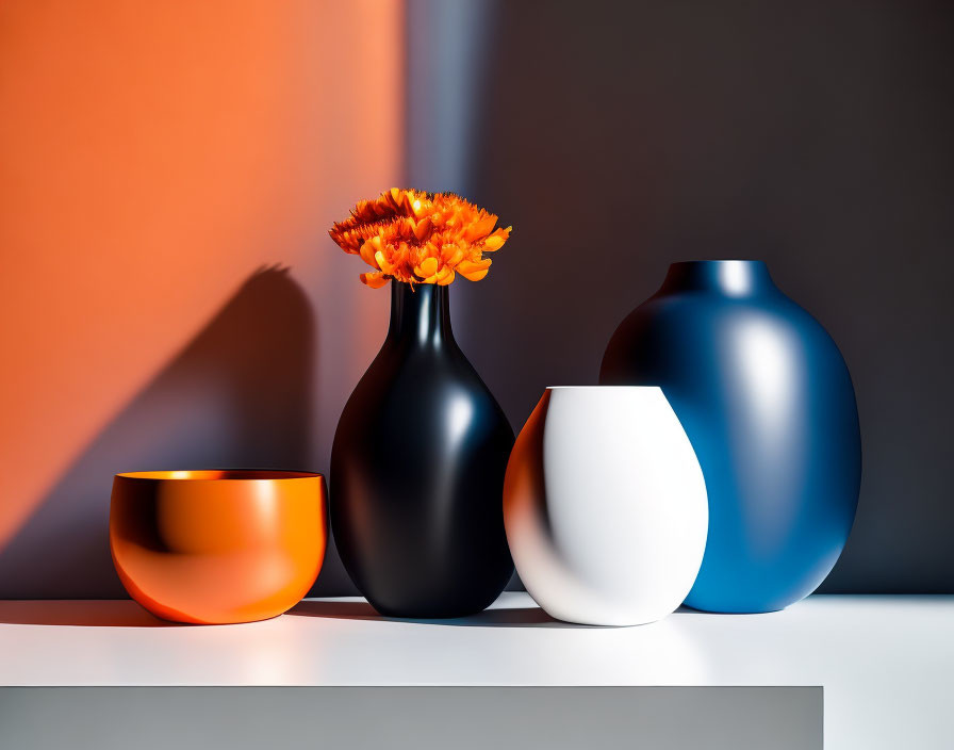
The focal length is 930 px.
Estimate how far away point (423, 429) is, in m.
0.667
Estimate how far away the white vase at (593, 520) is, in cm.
62.0
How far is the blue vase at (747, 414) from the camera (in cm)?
66.6
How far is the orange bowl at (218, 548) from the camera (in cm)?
64.3
